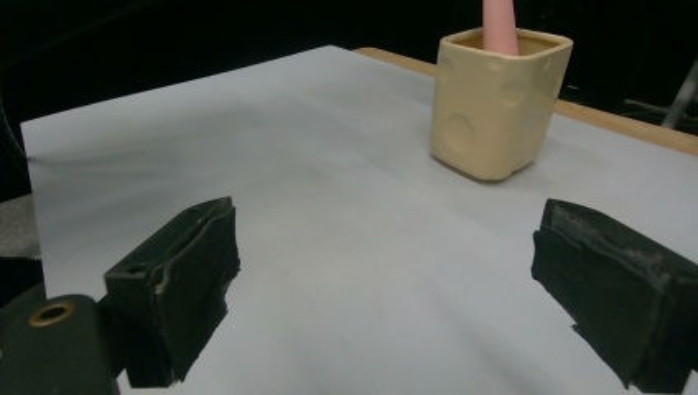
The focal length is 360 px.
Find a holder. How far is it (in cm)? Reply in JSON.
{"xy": [497, 107], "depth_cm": 26.6}
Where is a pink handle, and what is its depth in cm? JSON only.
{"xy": [497, 27], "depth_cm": 28.1}
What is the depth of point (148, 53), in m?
0.817
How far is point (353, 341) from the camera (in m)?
0.200
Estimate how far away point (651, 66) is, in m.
1.493
